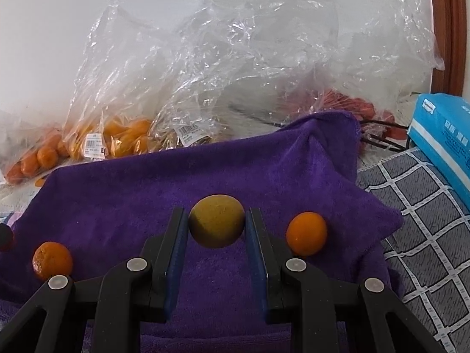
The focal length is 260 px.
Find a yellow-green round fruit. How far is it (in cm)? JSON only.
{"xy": [217, 217], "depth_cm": 11.8}
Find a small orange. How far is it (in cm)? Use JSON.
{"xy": [52, 259], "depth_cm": 18.1}
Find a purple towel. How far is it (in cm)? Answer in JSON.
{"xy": [101, 209], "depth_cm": 27.2}
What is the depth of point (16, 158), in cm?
34.0
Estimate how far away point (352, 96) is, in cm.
32.5
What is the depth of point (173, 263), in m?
0.081
